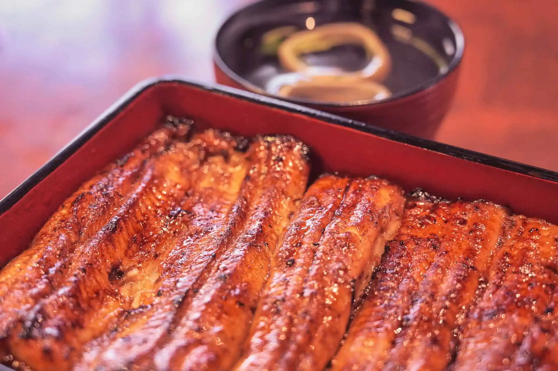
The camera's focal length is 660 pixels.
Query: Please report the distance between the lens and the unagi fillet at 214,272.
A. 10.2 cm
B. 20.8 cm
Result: B.
